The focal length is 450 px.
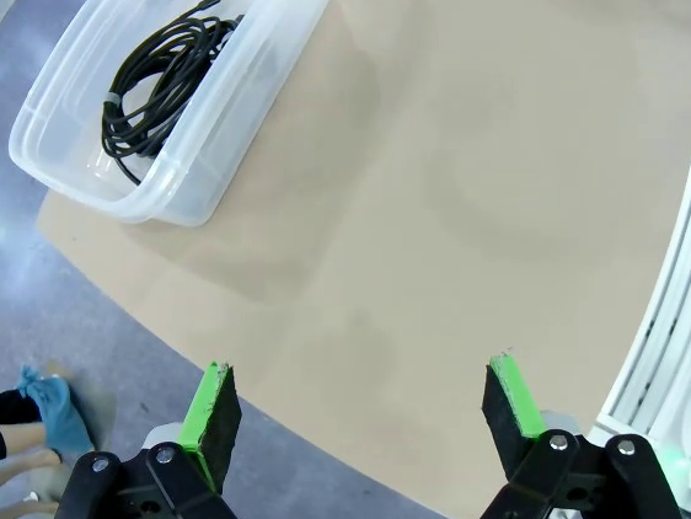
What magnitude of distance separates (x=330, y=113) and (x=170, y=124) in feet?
0.461

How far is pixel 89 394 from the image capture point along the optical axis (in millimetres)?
1390

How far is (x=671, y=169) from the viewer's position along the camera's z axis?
12.43 inches

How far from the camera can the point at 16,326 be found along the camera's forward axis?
1522 millimetres

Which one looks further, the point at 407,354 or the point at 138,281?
the point at 138,281

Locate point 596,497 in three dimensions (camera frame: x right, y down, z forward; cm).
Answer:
(6.0, 5.8, 8.5)

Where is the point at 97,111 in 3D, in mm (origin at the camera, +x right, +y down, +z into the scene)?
(-260, -153, 398)

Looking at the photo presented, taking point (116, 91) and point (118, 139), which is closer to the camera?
point (118, 139)

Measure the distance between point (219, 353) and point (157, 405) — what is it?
1.166 meters

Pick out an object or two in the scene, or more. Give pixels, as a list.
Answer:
- clear bin (283, 44)

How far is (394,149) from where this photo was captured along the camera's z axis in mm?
367

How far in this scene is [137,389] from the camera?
4.441ft

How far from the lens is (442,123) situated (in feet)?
1.191

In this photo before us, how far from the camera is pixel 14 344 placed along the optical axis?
1.510m

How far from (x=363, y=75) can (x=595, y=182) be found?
0.227 metres

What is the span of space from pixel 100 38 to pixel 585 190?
479 mm

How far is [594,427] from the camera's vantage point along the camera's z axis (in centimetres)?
42.4

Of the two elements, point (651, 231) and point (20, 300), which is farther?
point (20, 300)
